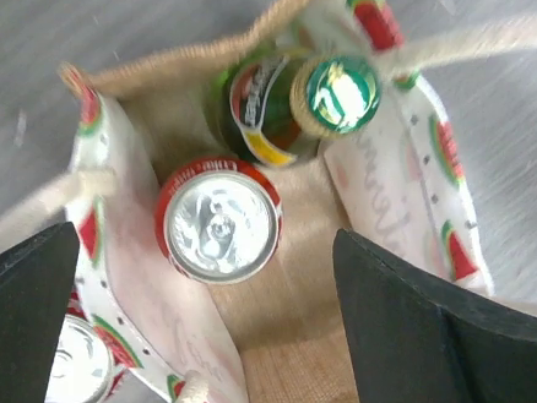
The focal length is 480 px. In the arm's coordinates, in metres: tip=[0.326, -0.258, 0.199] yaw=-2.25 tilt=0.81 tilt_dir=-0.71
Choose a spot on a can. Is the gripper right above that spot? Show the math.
Can: pixel (217, 207)
Where the gripper would land: (198, 206)
Offset right in the image ≈ 0.008 m
Offset up in the image ≈ -0.001 m
Image right, in the arm's axes = (cos(yaw), sin(yaw)) = (cos(-2.25), sin(-2.25)) = (-0.628, -0.778)
Image up, in the arm's axes = (-sin(yaw), cos(yaw)) = (0.778, -0.628)
Move = offset right · image right + offset up · image up = 0.008 · (-0.628, -0.778) + (-0.001) · (0.778, -0.628) = (-0.006, -0.006) m
Target = tip + move = (0.326, -0.258) + (-0.006, -0.006) = (0.320, -0.264) m
Distance to move = √((-0.006)² + (-0.006)²) = 0.008 m
Lined up (within 0.02 m)? 0.008 < 0.02, so yes
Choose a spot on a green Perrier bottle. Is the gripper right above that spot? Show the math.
Green Perrier bottle: pixel (258, 112)
Where the gripper would land: (198, 206)
Offset right in the image ≈ 0.025 m
Offset up in the image ≈ 0.044 m
Image right, in the arm's axes = (cos(yaw), sin(yaw)) = (cos(-2.25), sin(-2.25)) = (-0.628, -0.778)
Image up, in the arm's axes = (-sin(yaw), cos(yaw)) = (0.778, -0.628)
Move = offset right · image right + offset up · image up = 0.025 · (-0.628, -0.778) + 0.044 · (0.778, -0.628) = (0.019, -0.047) m
Target = tip + move = (0.326, -0.258) + (0.019, -0.047) = (0.345, -0.305) m
Distance to move = √(0.019² + (-0.047)²) = 0.051 m
Lined up (within 0.02 m)? 0.051 ≥ 0.02, so no
